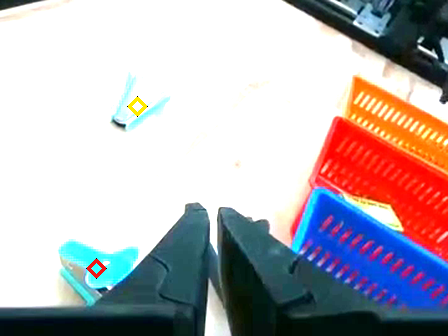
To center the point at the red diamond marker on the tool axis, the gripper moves 5 cm left and 7 cm down.
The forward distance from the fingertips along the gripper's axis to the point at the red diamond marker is 8 cm.
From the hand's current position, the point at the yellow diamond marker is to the left.
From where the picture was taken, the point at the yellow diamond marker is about 36 cm away.
